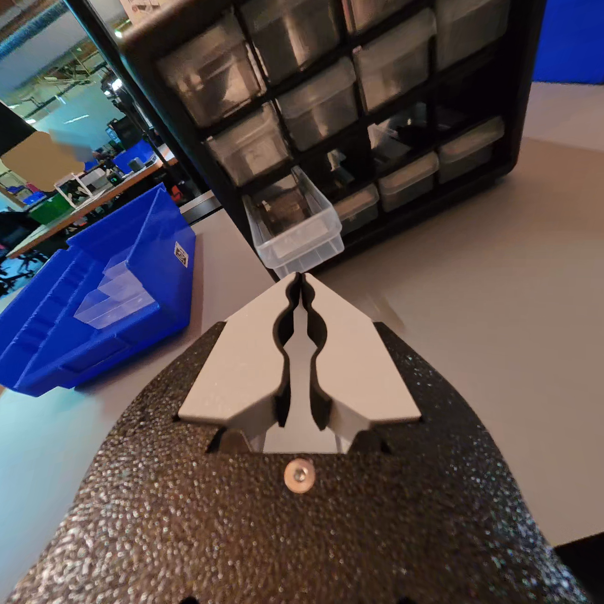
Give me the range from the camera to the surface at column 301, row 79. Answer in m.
Estimated at 0.174 m.
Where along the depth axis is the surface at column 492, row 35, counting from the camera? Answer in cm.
Depth: 18.4 cm.
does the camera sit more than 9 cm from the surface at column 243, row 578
no
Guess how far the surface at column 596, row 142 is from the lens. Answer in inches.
Looks like 9.4 in.
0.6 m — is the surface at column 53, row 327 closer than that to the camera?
yes
